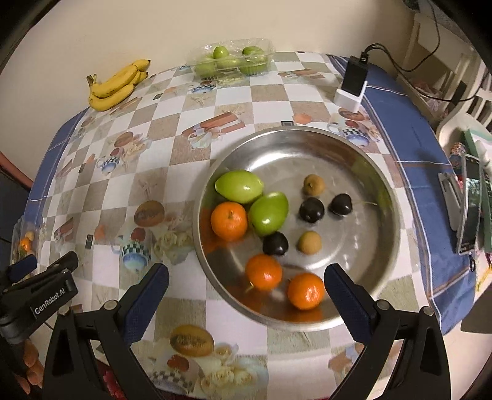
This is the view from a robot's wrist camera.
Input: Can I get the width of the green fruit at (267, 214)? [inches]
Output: Around 1.8 in, I'd say.
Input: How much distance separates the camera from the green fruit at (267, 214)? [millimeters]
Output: 183 mm.
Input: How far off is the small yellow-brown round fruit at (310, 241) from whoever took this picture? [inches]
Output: 7.2 in.
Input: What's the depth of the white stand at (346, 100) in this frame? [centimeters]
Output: 25.9 cm, roughly.
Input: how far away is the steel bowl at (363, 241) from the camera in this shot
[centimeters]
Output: Looks like 19.3 cm.
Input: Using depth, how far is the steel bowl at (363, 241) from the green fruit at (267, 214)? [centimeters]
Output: I get 12.4 cm.
